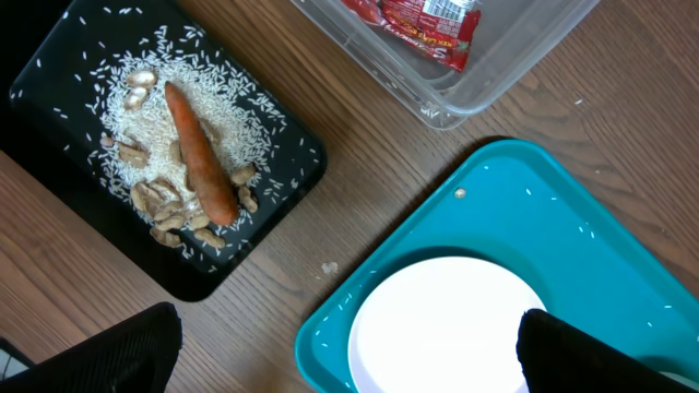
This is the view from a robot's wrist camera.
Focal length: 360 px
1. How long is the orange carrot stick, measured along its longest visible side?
around 0.128 meters
